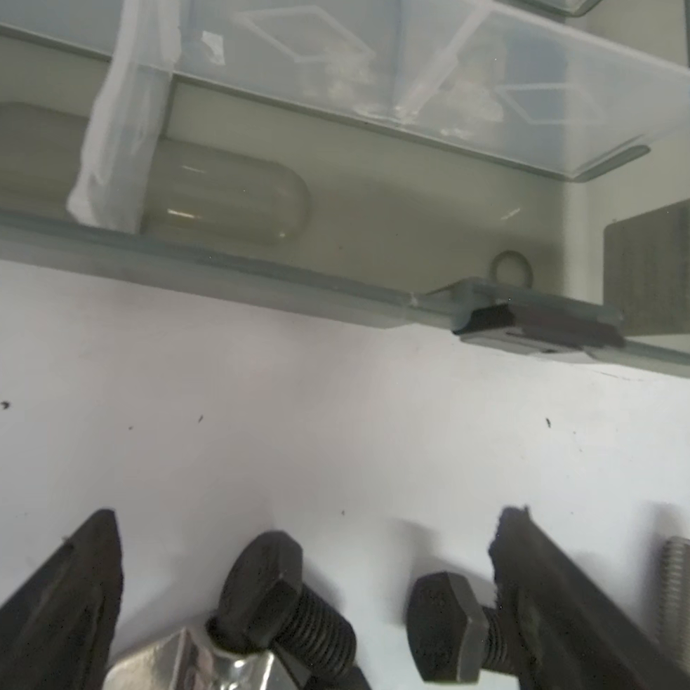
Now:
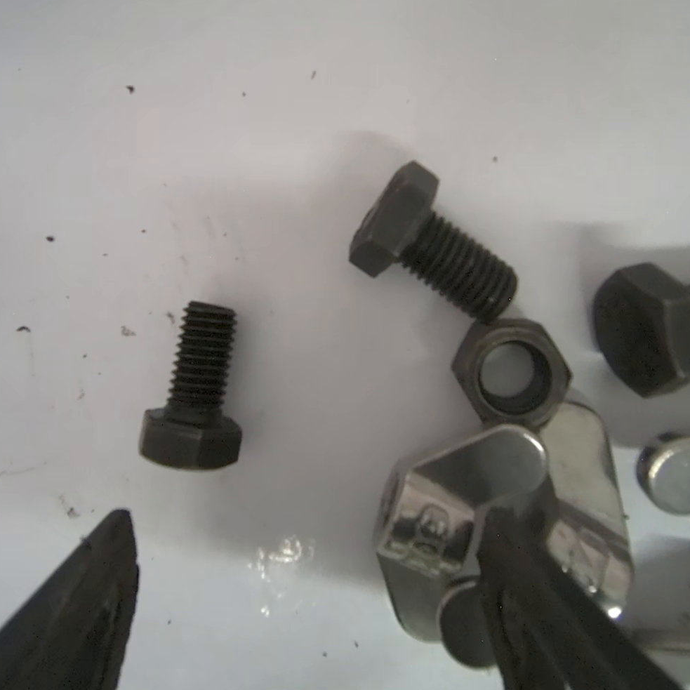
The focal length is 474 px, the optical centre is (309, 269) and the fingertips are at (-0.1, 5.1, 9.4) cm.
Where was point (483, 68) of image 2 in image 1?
[340, 432]
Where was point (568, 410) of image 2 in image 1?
out of view
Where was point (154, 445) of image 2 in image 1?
out of view
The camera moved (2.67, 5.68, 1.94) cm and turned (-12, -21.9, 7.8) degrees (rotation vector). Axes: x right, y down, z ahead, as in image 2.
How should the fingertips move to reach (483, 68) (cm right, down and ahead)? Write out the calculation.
Match in image 1: (340, 432)
Lens distortion: small, but non-square pixels can throw off triangulation
Depth ≈ 10.9 cm
Right of the camera ≈ 4.0 cm
Down from the camera ≈ -4.3 cm
From the fingertips = (right, down, depth) - fingertips = (4.0, -4.3, 10.9) - (-0.1, 5.1, 9.4) = (4.1, -9.4, 1.5) cm
Between the fingers? no
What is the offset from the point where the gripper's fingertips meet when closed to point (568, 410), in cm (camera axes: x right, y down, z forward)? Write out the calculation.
Match in image 1: out of view, so can't triangulate
Depth ≈ 10.3 cm
Right of the camera ≈ 5.7 cm
Down from the camera ≈ 2.9 cm
From the fingertips = (right, down, depth) - fingertips = (5.7, 2.9, 10.3) - (-0.1, 5.1, 9.4) = (5.8, -2.2, 0.9) cm
Between the fingers? no
